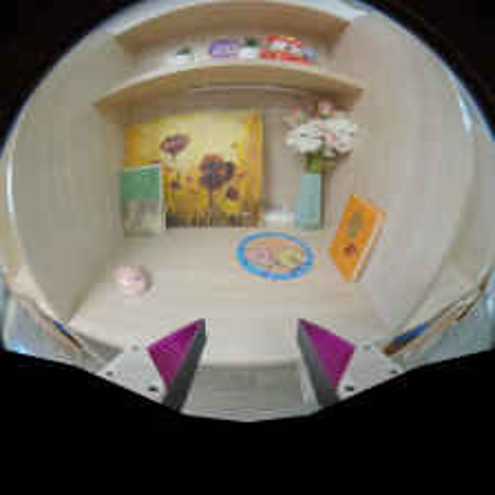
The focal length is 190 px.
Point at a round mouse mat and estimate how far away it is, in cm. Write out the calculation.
Position in the image: (275, 255)
Edge pixels: (237, 256), (312, 256)
Span in the image = 312 - 237 = 75 px
Physical span: about 21.4 cm
Distance = focal length * physical span / span in the image = 190 * 21.4 / 75 = 54.2 cm
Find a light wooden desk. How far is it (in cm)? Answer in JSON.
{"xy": [222, 310], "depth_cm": 37.9}
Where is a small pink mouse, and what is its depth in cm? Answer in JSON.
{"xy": [133, 281], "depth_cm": 38.9}
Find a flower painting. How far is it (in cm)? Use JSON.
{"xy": [213, 169], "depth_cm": 57.8}
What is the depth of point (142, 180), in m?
0.544
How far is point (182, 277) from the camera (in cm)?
45.6
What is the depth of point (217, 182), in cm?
59.5
